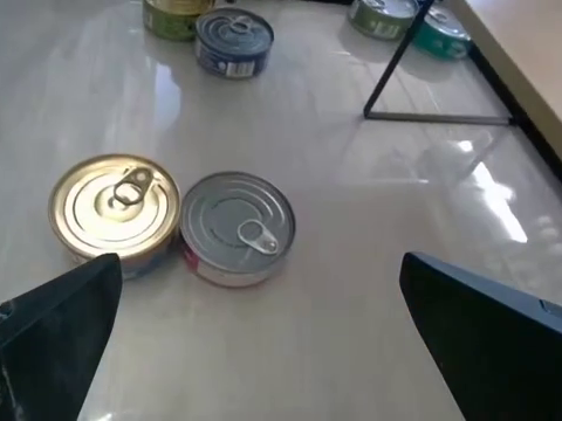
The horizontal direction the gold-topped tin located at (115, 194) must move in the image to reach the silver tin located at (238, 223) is right.
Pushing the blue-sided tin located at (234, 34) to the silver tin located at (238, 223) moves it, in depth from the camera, closer
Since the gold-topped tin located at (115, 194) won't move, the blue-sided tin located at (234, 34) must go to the left in the image to meet it.
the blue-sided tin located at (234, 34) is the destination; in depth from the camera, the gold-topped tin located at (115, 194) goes farther
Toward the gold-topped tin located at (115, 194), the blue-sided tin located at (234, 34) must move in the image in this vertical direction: down.
